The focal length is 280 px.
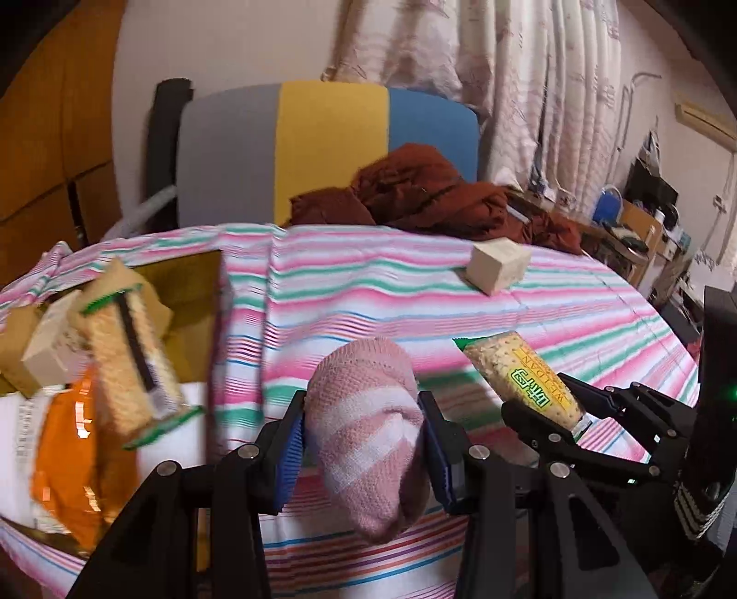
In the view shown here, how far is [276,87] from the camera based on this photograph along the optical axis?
687 millimetres

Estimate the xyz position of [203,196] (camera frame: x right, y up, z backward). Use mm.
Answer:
(-552, 432, -802)

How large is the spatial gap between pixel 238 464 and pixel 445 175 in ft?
1.712

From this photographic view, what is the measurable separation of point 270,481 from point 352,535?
93mm

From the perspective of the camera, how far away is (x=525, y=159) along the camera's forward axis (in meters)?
0.957

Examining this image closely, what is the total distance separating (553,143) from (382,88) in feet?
3.031

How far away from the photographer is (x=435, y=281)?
346 mm

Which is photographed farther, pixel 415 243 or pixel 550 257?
pixel 550 257

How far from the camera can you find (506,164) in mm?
966

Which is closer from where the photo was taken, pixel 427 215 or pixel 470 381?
pixel 470 381

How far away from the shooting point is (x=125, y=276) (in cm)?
17.0

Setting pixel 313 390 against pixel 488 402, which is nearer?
pixel 313 390

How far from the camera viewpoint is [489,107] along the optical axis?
0.796 meters

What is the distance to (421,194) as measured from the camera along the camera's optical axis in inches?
16.75

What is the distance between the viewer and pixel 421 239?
0.447m

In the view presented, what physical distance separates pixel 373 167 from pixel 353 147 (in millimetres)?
430

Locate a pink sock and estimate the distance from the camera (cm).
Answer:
(369, 429), 8.7 cm

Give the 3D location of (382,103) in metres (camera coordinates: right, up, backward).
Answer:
(0.070, 0.756, -0.766)
